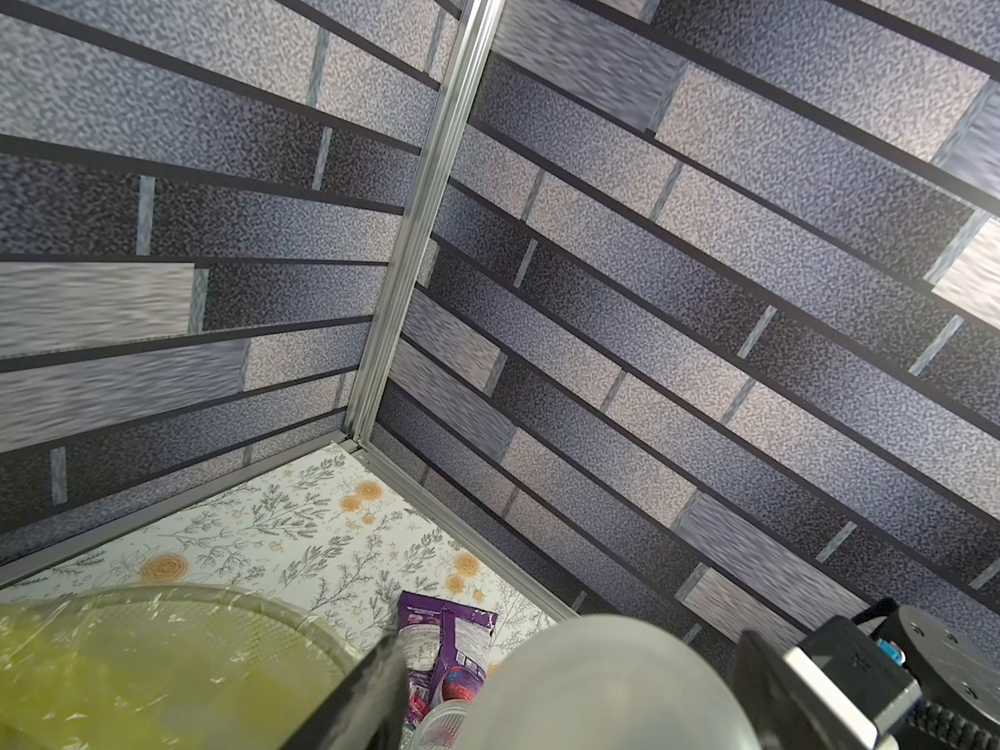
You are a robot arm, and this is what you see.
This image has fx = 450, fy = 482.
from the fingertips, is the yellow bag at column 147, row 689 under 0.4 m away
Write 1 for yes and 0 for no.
1

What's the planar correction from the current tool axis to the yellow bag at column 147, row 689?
0.221 m to the left, then 0.149 m down

